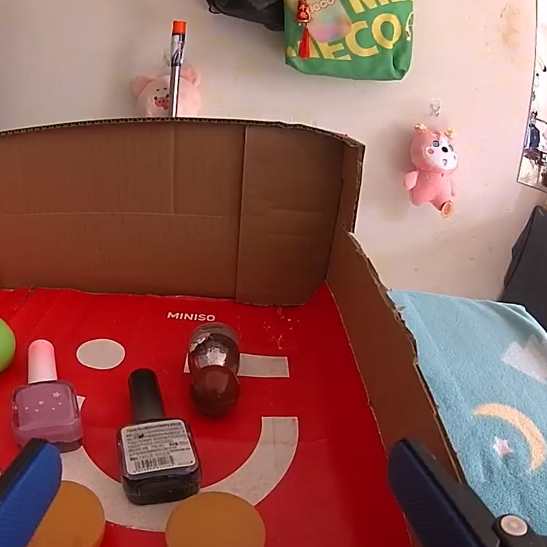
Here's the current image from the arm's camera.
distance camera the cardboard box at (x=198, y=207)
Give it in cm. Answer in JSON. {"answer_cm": 27.1}
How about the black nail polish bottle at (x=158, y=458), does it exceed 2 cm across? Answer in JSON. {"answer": true}
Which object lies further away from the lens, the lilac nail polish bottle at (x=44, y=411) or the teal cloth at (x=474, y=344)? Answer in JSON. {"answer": "teal cloth"}
